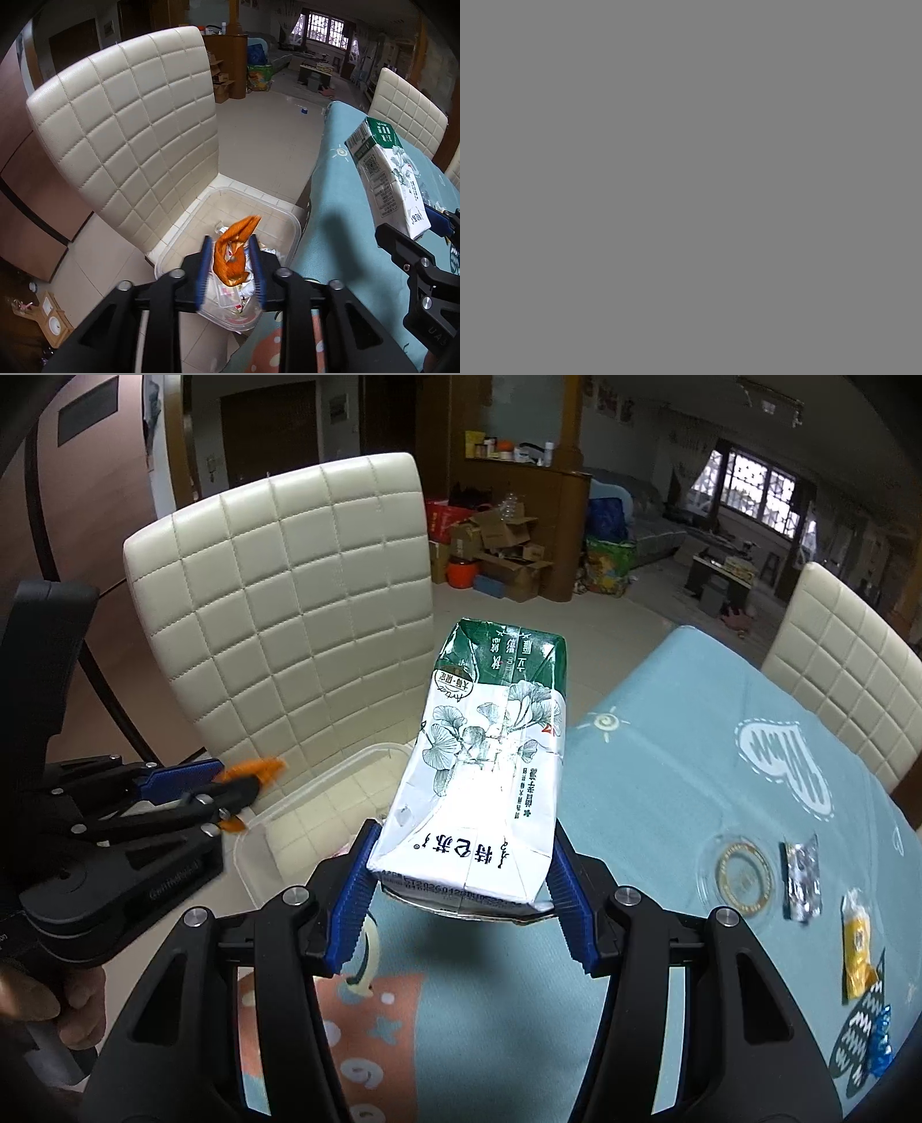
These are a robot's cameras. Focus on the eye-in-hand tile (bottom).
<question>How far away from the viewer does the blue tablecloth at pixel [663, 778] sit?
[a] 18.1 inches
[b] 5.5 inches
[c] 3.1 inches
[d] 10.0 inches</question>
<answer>d</answer>
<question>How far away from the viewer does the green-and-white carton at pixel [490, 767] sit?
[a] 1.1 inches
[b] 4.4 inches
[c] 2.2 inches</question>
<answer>b</answer>
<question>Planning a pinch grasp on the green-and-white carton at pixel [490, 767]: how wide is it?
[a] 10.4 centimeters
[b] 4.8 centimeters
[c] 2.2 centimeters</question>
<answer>b</answer>
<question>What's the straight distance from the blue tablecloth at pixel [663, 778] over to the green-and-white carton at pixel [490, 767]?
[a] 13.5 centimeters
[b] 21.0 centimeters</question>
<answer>b</answer>
